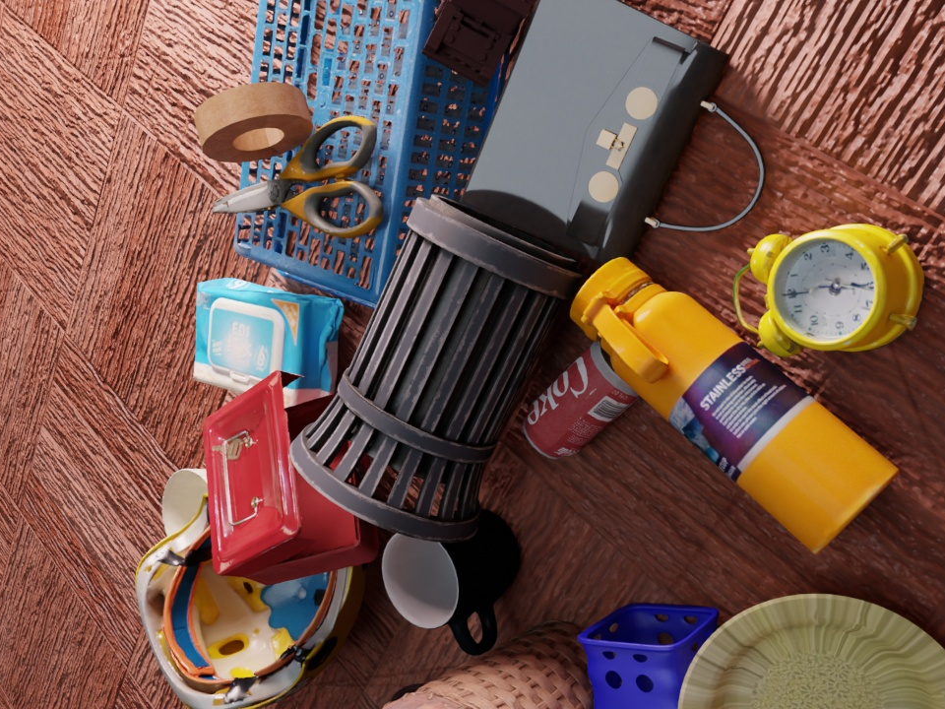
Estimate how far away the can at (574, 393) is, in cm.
70.4
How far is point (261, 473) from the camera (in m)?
0.758
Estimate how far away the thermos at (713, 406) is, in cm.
61.0
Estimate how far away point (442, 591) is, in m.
0.732
